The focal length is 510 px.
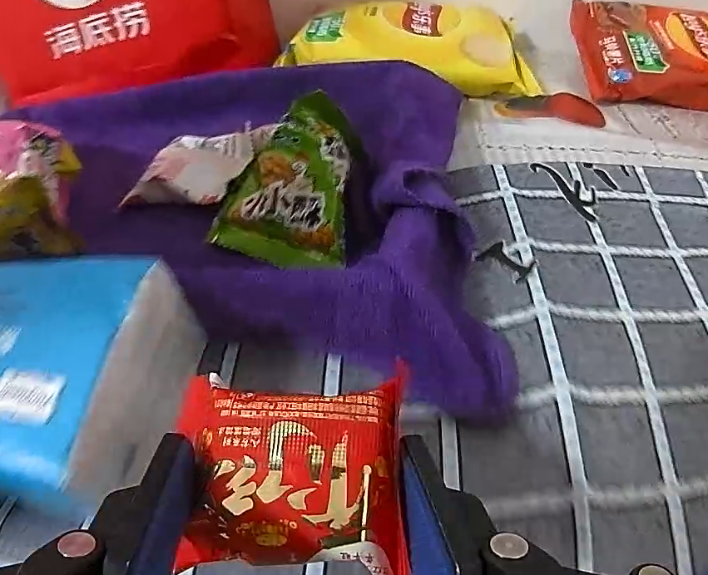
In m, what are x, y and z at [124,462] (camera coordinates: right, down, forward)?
(-0.070, 0.054, 0.141)

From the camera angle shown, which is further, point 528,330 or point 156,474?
point 528,330

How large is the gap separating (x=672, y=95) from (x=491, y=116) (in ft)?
0.545

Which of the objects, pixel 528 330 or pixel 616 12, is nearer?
pixel 528 330

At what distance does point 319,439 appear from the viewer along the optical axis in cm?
10.3

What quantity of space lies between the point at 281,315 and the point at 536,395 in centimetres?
9.6

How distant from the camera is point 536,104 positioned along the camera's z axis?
34.0cm

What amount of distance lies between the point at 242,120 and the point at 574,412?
10.71 inches

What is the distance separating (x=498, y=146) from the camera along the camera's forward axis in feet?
0.950

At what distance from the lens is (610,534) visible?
0.441 ft

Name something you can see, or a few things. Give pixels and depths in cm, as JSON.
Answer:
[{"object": "grey checked sheet", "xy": [656, 283], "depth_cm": 20.6}, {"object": "purple towel", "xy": [366, 292], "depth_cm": 17.5}]

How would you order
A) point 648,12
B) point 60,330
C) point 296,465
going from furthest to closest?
point 648,12 → point 60,330 → point 296,465

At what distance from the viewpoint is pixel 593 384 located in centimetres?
17.3

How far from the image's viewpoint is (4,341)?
0.140 m

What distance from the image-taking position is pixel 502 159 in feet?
0.912

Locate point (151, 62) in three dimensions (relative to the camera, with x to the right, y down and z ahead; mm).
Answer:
(-147, -172, 338)

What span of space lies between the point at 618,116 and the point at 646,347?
0.222 meters

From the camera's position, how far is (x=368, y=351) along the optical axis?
0.613ft
